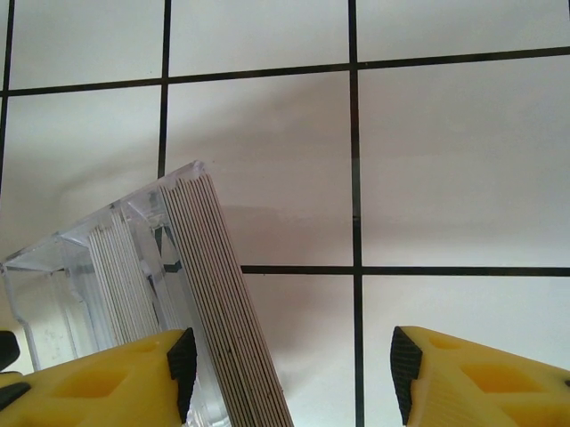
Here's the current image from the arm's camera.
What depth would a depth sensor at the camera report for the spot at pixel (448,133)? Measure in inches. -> 6.4
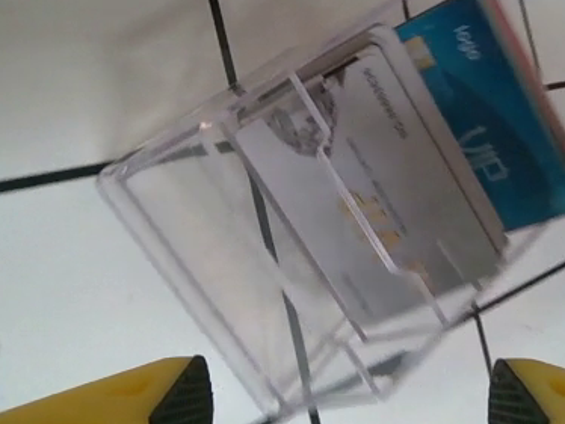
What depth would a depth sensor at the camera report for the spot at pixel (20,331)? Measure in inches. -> 7.1
